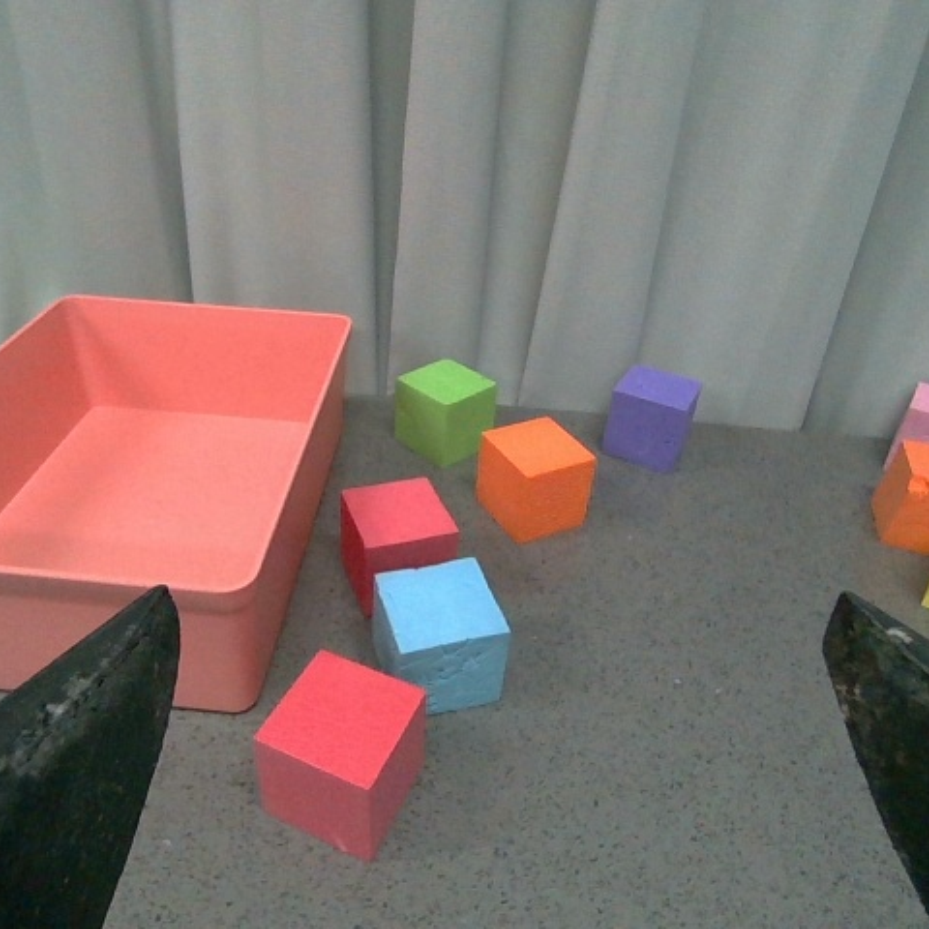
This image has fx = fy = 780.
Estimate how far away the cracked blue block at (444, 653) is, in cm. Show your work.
Physical size ≈ 8.0 cm
Endpoints: (428, 566), (455, 709)
Apparent size = sqrt((455 - 428)^2 + (709 - 566)^2) = 146 px
Distance from the camera = focal length * physical size / apparent size = 780 * 8.0 / 146 = 42.7 cm
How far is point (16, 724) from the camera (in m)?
0.071
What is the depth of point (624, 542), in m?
0.568
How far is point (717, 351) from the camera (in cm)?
68.0
